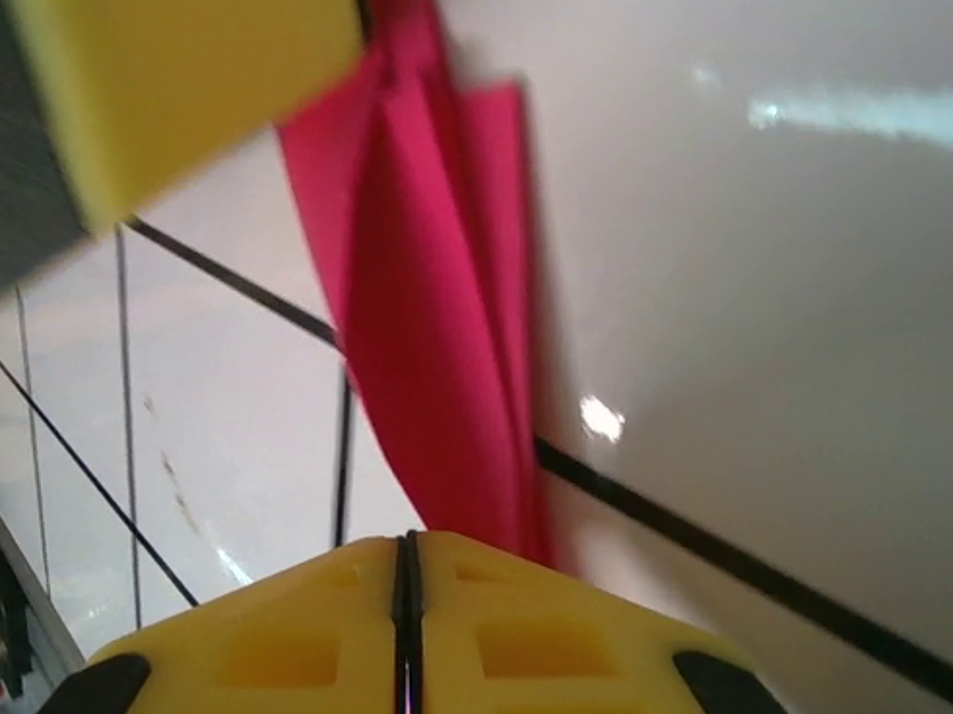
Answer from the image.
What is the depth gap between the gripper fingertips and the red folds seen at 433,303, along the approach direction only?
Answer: 1.3 inches
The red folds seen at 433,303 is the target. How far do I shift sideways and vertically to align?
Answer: 0.2 inches right, then 0.8 inches up
